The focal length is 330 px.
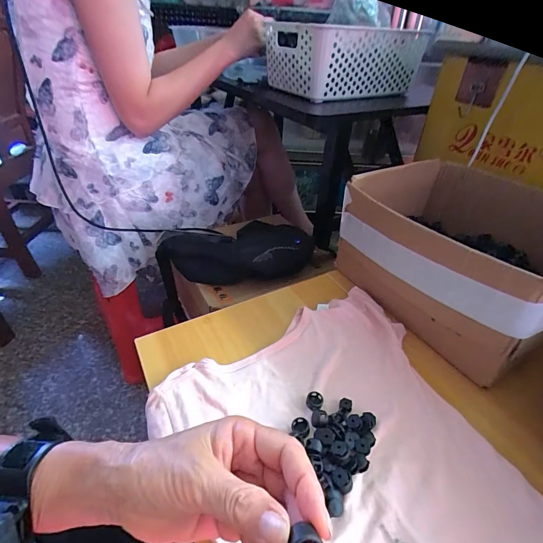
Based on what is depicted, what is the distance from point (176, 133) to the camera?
756 mm

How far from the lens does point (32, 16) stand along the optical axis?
0.528 m

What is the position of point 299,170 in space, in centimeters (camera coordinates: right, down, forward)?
(12.0, -44.0, 142.2)

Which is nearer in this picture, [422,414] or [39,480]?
[39,480]

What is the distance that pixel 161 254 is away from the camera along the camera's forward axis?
61.4 cm

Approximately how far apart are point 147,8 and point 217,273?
50.0 cm

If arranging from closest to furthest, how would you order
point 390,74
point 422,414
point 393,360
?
point 422,414 → point 393,360 → point 390,74

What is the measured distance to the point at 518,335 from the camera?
31.6cm

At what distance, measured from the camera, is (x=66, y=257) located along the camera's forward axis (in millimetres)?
1374

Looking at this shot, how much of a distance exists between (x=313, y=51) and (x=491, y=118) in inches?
11.63

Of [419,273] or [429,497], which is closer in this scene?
[429,497]

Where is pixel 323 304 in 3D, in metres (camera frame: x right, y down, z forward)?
(0.073, 0.046, 0.460)

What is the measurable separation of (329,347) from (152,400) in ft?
0.681

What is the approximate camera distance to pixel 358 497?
275 millimetres

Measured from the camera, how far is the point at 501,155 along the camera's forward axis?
516 mm

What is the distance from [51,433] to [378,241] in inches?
14.97

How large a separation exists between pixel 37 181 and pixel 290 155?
0.943 m

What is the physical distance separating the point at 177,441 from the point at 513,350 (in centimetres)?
32.6

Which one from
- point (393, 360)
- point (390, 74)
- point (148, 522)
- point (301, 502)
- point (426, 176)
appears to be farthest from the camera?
point (390, 74)

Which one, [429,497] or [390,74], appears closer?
[429,497]

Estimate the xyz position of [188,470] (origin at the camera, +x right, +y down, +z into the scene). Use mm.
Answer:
(-46, 111, 183)

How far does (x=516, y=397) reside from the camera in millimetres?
354

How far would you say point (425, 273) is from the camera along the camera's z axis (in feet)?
1.216
